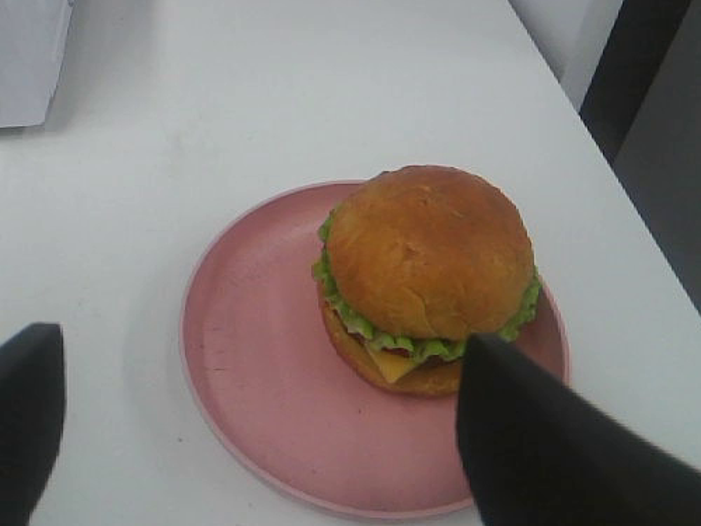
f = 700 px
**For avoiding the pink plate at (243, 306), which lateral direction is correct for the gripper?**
right

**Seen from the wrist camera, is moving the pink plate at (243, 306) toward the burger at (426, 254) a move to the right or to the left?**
right

